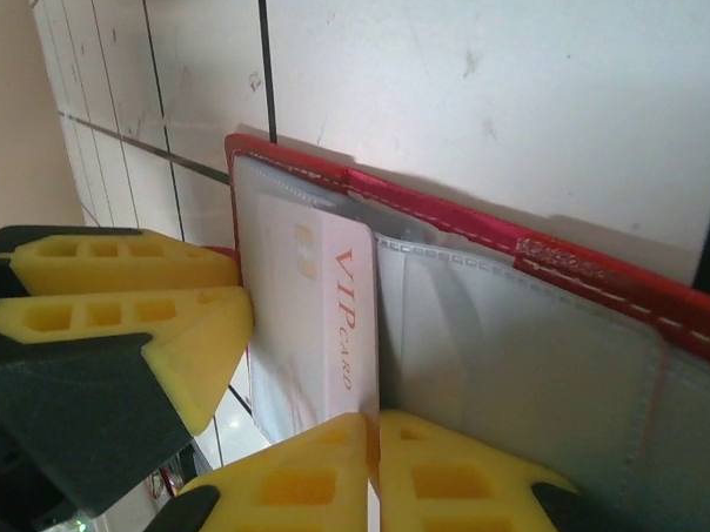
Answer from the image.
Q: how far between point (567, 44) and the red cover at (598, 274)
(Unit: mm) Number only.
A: 28
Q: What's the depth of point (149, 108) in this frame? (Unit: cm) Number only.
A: 20.9
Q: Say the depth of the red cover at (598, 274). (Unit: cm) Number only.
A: 5.7
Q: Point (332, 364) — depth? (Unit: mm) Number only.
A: 107
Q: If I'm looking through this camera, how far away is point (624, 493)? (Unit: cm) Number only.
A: 6.1
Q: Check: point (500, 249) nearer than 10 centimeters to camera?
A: Yes
